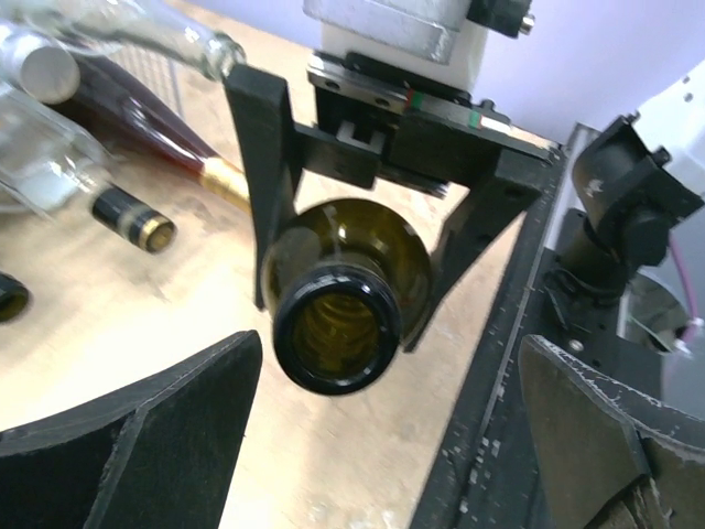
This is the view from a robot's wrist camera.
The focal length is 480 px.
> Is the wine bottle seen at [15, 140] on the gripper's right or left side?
Left
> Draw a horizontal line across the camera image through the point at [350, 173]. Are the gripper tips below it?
Yes
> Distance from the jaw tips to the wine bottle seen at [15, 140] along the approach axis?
8.1in
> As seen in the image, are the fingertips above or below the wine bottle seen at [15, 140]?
Below
